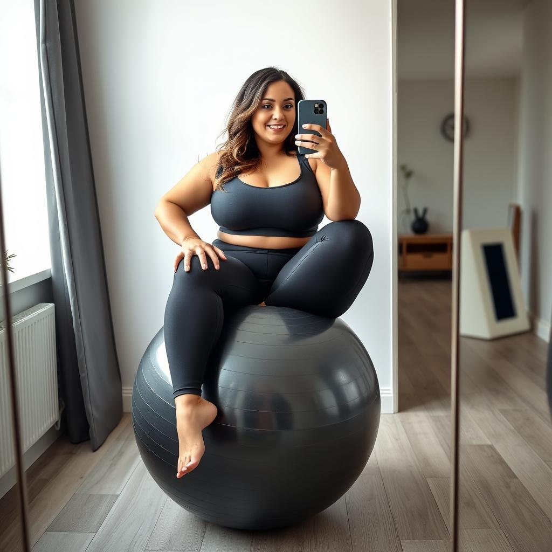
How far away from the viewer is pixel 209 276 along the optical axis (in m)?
1.54

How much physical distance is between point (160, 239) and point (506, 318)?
2245 millimetres

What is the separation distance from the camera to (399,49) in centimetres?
532

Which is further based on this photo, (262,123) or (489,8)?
(489,8)

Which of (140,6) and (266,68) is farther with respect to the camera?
(140,6)

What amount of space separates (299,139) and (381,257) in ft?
3.59

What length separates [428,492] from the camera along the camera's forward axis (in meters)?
1.86

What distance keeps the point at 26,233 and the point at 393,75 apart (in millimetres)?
1661

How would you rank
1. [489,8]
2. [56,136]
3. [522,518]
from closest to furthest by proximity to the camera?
[522,518]
[56,136]
[489,8]

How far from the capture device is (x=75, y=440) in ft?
7.56

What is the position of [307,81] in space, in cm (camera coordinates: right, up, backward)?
(13, 83, -241)

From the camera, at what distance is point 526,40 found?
3.53 metres

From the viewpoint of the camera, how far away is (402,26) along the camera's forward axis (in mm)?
4594

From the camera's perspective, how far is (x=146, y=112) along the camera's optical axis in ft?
8.08

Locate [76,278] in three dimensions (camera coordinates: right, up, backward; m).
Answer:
(-0.77, -0.01, -2.20)

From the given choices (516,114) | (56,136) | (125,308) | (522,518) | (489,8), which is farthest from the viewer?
(516,114)

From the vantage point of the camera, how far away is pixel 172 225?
1786 millimetres

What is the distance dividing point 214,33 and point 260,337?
1506 millimetres

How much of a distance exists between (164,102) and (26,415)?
1384 millimetres

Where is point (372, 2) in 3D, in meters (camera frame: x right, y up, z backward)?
(0.40, 1.14, -2.36)

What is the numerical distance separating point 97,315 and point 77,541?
3.23 ft

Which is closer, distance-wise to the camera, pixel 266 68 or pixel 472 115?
pixel 266 68

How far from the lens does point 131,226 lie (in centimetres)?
255
